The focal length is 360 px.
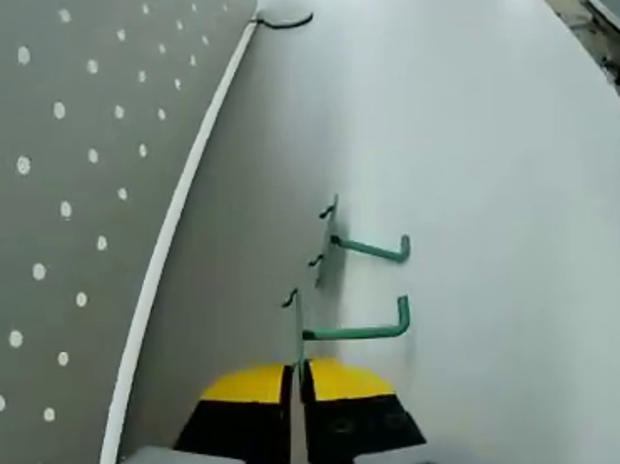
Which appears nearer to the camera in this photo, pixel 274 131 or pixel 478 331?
pixel 478 331

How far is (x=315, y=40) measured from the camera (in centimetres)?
27.3

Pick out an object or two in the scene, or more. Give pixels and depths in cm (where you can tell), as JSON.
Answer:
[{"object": "black cable", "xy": [284, 25]}, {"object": "green hook", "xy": [355, 332]}, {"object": "white pegboard", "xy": [2, 126], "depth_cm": 7.3}]

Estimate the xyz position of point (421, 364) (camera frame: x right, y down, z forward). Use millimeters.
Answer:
(49, 59, 143)

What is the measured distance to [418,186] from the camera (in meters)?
0.189

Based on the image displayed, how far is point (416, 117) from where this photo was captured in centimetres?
21.5

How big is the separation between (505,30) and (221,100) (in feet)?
0.923

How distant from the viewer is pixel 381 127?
21.3 cm

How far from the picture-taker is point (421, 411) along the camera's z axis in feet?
0.434

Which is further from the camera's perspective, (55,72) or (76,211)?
(76,211)

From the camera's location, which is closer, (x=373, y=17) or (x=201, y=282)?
(x=201, y=282)

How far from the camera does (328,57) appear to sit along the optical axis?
0.258 meters

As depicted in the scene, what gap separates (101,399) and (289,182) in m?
0.152

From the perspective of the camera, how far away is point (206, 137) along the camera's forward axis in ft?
0.727

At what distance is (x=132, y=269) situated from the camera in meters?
0.155

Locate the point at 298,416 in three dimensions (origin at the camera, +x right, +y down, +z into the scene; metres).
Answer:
(-0.004, 0.080, 0.138)

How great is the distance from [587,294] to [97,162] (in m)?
0.244

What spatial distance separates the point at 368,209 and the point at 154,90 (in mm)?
128
